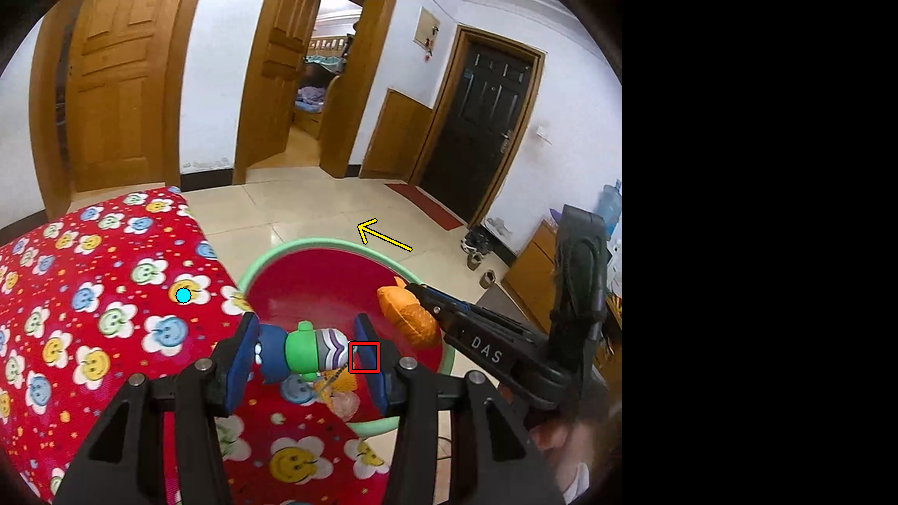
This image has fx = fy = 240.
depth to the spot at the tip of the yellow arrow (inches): 56.3
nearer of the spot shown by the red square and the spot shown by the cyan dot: spot shown by the red square
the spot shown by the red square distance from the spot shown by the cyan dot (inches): 6.4
